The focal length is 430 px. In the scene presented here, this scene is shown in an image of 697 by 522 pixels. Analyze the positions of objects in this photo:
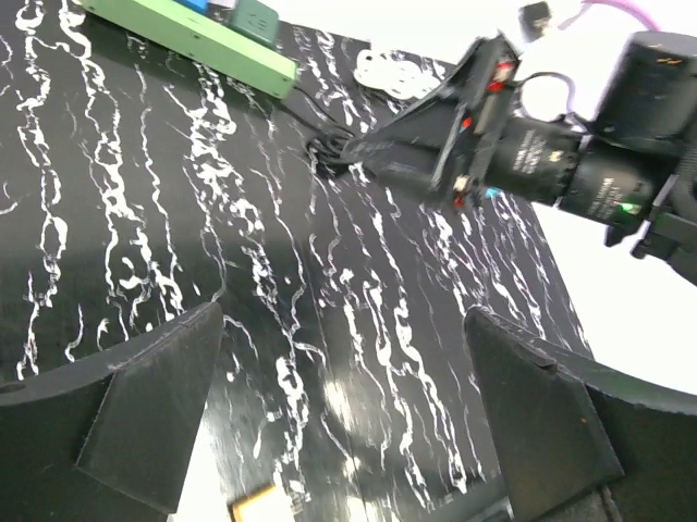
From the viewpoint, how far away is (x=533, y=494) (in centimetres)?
9.9

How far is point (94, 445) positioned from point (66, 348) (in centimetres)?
35.0

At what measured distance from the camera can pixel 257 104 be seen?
563 mm

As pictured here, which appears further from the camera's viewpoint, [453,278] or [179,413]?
[453,278]

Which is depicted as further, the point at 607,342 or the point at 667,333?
the point at 607,342

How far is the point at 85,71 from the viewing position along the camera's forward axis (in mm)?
459

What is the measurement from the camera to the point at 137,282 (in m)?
0.409

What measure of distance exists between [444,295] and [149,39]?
19.93 inches

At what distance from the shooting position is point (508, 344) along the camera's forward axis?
11.5 centimetres

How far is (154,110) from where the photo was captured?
1.585ft

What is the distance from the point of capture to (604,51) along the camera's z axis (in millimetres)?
727

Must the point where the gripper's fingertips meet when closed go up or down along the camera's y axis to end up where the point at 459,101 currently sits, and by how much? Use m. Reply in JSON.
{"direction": "up", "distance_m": 0.128}

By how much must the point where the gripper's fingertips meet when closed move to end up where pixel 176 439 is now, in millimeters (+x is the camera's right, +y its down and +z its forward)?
(-44, 27, -37)

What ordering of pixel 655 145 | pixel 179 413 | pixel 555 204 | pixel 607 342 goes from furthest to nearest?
pixel 607 342
pixel 555 204
pixel 655 145
pixel 179 413

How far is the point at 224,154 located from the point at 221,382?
0.266 metres

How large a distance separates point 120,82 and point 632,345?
0.862 metres

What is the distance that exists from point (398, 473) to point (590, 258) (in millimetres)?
542

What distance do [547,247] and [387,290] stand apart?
0.395 metres

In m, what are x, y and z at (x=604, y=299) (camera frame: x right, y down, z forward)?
(0.457, 0.062, 0.755)

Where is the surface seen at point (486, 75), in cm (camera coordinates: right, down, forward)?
(8.7, -12.1, 26.8)

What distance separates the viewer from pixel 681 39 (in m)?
0.236

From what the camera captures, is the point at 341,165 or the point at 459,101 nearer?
the point at 459,101

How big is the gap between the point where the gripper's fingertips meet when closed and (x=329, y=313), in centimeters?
35.8

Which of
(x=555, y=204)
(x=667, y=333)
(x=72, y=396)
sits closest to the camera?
(x=72, y=396)

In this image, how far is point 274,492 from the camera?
38.4 cm

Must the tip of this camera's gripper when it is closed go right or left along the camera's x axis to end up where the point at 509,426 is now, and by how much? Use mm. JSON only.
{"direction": "right", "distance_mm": 45}

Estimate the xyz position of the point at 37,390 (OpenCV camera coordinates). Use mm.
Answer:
(-53, 22, 72)
